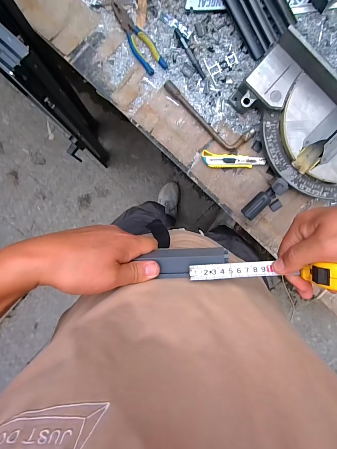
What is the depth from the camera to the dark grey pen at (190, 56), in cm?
66.6
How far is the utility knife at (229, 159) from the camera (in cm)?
70.5
